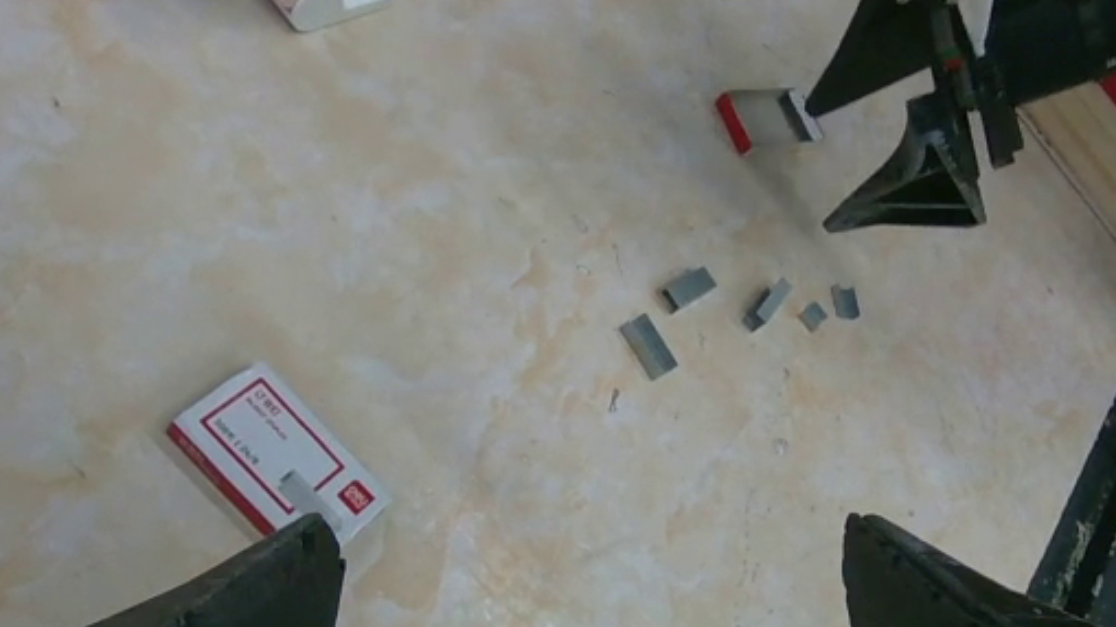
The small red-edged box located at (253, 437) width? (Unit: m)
0.039
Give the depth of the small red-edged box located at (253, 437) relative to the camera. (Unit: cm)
28.7
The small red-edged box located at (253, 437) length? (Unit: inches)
2.6
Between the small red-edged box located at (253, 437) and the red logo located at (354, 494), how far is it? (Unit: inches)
1.5
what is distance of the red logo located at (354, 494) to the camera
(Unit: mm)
298
